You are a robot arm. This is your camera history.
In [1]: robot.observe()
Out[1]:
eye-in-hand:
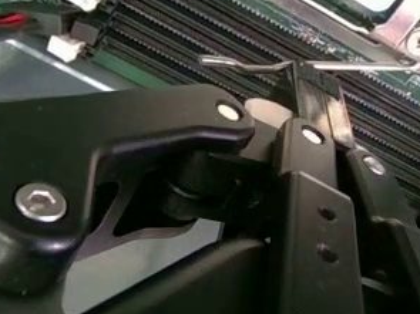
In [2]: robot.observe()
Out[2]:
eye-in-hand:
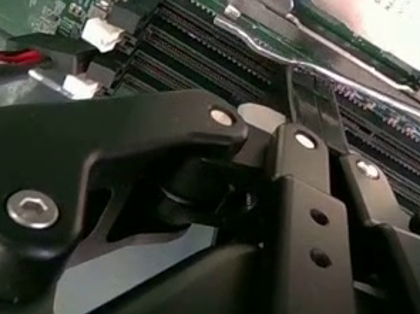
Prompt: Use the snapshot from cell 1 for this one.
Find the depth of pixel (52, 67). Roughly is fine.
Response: 19 centimeters.

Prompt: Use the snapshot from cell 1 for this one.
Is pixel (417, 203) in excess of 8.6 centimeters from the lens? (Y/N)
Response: Y.

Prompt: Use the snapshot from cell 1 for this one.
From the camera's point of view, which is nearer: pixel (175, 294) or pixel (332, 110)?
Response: Pixel (175, 294).

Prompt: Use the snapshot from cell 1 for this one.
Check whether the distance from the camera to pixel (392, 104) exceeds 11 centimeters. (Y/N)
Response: Y.

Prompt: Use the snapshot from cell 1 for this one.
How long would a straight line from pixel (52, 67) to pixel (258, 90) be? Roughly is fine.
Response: 7 centimeters.

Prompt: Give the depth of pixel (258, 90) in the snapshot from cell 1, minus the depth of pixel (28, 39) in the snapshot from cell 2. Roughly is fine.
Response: 3 centimeters.

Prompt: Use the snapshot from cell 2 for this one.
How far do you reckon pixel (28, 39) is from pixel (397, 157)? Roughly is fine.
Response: 11 centimeters.

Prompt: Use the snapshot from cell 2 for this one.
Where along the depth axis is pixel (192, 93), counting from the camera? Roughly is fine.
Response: 12 centimeters.

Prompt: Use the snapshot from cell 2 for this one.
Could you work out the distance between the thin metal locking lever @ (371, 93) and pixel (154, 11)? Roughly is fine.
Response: 6 centimeters.

